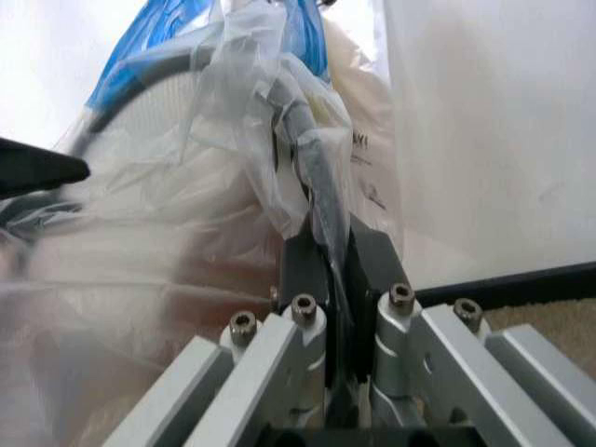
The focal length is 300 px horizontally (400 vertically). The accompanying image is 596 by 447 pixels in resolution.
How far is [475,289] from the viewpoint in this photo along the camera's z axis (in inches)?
19.67

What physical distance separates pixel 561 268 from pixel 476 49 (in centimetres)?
29.8

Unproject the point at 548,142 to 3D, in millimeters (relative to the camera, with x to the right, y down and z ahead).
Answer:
(330, -81, 387)

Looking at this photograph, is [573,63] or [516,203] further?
[516,203]

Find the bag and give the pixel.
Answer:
(186, 234)

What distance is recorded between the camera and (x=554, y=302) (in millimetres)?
475

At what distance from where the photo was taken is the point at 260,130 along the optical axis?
0.119m

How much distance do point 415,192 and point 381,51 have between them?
0.198m

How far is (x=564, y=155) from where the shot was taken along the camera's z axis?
0.390 m

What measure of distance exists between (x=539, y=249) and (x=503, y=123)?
0.568 ft

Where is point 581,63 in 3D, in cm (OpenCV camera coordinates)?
(33.3, -14.0, 34.6)

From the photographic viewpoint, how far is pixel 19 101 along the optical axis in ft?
1.711

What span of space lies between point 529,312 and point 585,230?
12.0 centimetres

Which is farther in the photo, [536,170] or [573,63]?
[536,170]

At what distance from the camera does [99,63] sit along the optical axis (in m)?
0.463

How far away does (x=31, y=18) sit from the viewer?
1.487ft

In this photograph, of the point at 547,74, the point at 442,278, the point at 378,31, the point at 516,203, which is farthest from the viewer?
the point at 442,278

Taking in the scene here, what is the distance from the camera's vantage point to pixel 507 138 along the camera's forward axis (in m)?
0.394
